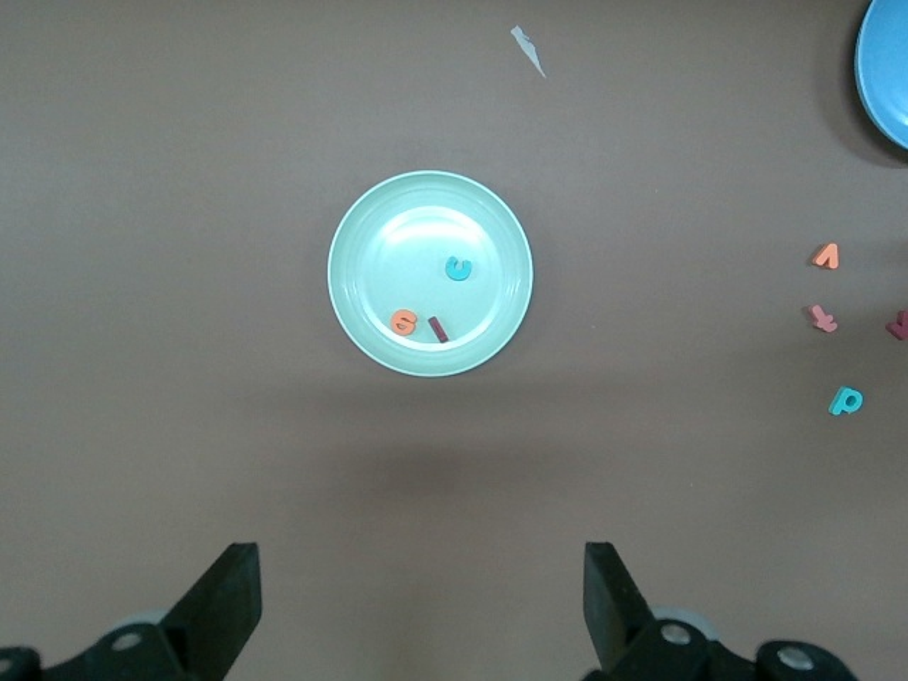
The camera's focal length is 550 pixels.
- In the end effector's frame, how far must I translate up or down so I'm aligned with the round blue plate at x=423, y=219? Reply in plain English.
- The TCP, moving up or down in the end effector's frame to center on the round blue plate at x=423, y=219, needs to go 0.154 metres up.
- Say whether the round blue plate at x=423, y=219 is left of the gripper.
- Yes
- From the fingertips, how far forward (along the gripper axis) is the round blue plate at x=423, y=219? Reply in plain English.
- In the pointing direction, the distance still to close between the jaws and the round blue plate at x=423, y=219 is 0.390 metres.
